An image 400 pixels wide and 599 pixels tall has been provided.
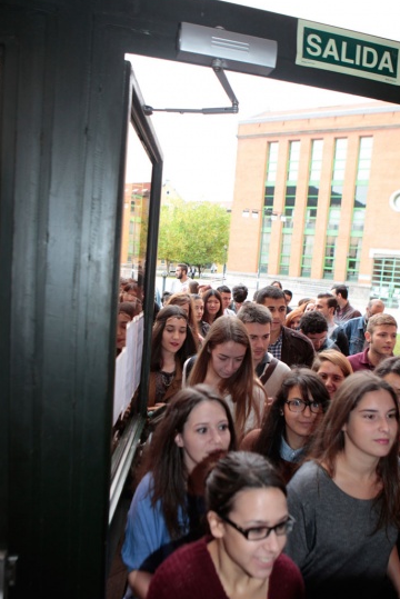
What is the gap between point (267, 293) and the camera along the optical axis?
4.33 m

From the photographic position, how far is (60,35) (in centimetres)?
125

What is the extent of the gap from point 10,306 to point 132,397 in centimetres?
136

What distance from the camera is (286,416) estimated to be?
95.2 inches

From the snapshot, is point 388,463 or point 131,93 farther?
point 388,463

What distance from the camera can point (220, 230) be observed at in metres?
51.9

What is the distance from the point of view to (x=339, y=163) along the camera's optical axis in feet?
135

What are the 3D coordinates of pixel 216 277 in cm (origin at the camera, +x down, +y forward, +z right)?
(-243, 5554, 180)

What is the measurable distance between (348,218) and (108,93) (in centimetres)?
4220

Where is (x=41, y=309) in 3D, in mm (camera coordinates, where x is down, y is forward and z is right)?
(26, 1274, -399)

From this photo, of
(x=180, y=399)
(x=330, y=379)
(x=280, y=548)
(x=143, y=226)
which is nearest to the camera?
(x=280, y=548)

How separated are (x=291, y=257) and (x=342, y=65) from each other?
42.1 meters

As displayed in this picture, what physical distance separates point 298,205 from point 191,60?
1684 inches

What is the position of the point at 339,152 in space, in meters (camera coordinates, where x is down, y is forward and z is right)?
(-11.93, 40.99, 11.37)

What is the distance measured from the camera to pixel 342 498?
69.8 inches

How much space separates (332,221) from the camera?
41829 millimetres

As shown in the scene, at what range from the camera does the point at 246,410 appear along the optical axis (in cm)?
284

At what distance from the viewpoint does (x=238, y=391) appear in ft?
9.44

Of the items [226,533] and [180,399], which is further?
[180,399]

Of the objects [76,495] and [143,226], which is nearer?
[76,495]

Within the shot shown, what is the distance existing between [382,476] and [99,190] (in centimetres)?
149

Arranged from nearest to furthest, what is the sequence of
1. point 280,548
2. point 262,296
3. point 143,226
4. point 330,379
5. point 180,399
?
point 280,548 < point 180,399 < point 143,226 < point 330,379 < point 262,296

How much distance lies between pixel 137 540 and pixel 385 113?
43034mm
